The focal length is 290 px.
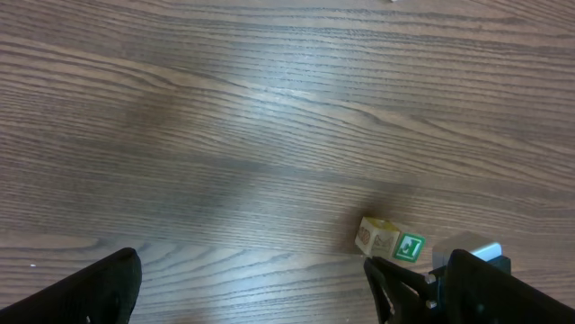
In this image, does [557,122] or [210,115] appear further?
[557,122]

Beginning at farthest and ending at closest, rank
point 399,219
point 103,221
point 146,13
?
1. point 399,219
2. point 103,221
3. point 146,13

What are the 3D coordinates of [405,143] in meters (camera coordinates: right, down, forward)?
(0.123, -0.020, 0.306)

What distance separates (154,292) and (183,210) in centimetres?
9.0

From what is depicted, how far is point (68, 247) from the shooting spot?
0.857 ft

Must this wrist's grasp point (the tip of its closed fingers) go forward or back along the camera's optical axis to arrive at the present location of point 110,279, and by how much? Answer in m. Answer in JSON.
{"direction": "back", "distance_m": 0.021}

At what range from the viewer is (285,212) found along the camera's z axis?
297 millimetres

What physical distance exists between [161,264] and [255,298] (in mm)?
104

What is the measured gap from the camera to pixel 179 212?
27.5 cm

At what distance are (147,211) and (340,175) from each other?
18.8 cm

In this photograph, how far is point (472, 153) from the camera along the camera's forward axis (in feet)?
1.07

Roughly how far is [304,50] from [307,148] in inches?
3.58

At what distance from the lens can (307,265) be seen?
0.32 m

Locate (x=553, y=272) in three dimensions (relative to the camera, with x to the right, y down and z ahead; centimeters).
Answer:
(36.1, 14.9, 39.4)

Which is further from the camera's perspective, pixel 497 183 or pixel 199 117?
pixel 497 183

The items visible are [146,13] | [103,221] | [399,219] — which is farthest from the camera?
[399,219]

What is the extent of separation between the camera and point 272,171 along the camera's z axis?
284 millimetres

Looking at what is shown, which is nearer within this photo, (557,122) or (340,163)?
(340,163)

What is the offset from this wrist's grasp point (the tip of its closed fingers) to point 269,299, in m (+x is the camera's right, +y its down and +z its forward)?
(-0.020, 0.114, 0.219)

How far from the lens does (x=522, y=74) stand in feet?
1.04

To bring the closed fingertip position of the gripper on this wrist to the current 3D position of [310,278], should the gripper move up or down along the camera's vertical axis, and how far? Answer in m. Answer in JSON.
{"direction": "down", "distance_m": 0.093}

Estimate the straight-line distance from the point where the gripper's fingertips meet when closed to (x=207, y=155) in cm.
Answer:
19.2

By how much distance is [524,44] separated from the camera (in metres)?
0.31

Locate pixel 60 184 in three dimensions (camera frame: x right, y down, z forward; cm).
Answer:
(-19.6, 1.9, 24.9)

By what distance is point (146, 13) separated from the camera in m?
0.23

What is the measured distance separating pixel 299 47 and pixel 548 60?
282mm

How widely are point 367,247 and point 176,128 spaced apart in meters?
0.21
